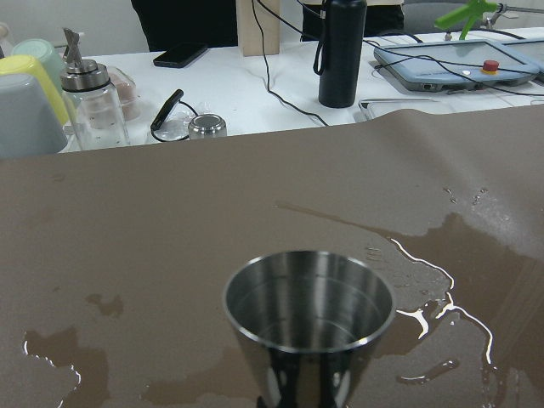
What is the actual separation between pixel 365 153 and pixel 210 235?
0.643ft

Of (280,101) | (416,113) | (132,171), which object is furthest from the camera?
(280,101)

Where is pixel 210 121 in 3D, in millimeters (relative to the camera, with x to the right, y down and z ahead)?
(-93, -128, 595)

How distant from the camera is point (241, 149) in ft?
1.400

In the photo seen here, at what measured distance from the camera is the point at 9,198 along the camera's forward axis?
35.9 centimetres

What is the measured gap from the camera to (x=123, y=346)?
24.1 centimetres

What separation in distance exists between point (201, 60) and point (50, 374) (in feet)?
2.844

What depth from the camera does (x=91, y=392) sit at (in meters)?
0.219

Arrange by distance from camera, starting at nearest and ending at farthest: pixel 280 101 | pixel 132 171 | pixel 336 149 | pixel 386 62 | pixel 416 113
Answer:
pixel 132 171, pixel 336 149, pixel 416 113, pixel 280 101, pixel 386 62

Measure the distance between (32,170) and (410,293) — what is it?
0.369 m

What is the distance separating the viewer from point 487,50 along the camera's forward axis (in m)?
0.928

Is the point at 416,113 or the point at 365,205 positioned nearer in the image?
the point at 365,205

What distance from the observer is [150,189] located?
14.50 inches

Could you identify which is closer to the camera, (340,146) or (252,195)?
(252,195)

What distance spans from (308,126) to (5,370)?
566 millimetres

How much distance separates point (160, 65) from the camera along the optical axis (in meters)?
0.934

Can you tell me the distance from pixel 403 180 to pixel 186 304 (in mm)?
233

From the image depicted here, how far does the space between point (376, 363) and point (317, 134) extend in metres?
0.281

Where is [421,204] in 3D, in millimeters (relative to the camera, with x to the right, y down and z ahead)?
(131, -2, 349)

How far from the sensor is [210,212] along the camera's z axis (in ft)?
1.126

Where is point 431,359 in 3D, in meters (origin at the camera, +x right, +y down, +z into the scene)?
(0.094, 0.090, 0.233)

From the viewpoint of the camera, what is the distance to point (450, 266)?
0.292 meters
